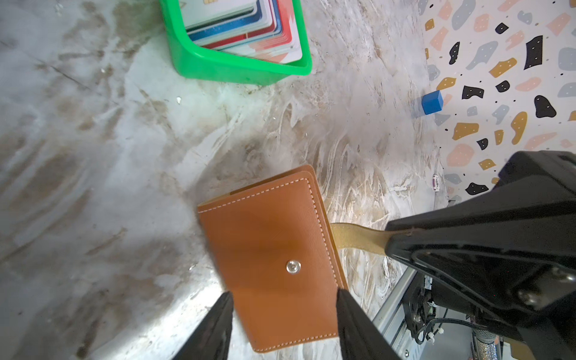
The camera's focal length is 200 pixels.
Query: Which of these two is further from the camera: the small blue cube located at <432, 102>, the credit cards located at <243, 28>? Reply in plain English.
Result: The small blue cube is farther.
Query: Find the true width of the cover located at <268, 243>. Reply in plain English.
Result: It measures about 75 millimetres.
